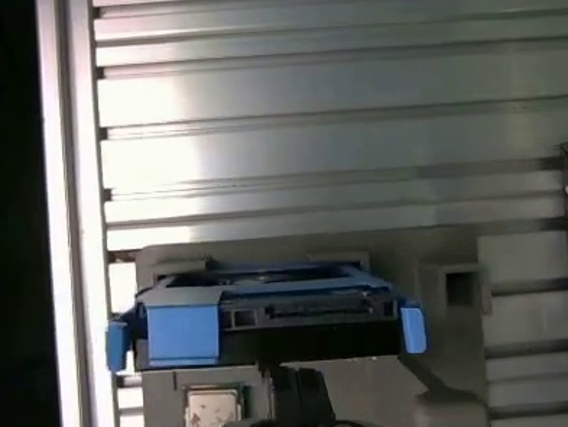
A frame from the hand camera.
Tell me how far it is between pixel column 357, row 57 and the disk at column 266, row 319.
around 21.8 cm
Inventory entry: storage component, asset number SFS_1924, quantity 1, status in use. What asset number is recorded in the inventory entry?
SFS_1924
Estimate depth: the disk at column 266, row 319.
around 21.7 cm
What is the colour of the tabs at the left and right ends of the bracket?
The tabs are blue.
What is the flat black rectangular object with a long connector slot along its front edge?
It appears to be a computer storage drive held in a bracket.
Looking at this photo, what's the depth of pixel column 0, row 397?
around 118.2 cm
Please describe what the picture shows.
The picture shows a black drive-like device in a blue bracket above a grey fixture, with a small square metallic component below it and a slotted metal surface behind.
